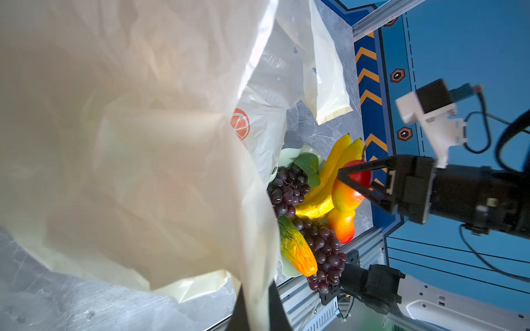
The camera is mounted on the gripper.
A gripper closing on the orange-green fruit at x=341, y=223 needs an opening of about 50 millimetres.
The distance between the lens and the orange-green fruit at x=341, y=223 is 361 millimetres.
